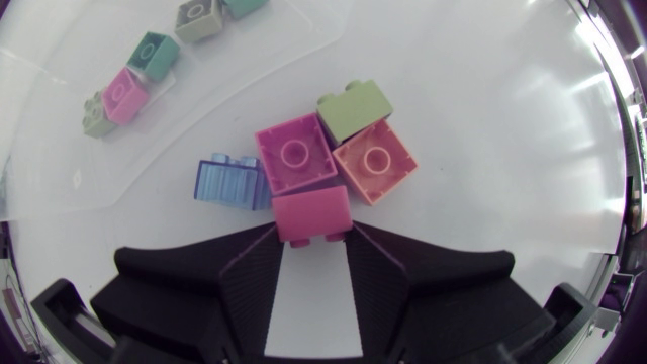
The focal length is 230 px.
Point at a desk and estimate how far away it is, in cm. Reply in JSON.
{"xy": [485, 121], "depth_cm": 12.9}
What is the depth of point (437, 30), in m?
0.140
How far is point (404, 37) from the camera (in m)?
0.139
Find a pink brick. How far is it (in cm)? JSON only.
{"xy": [310, 213], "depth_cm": 8.8}
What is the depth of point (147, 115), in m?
0.137
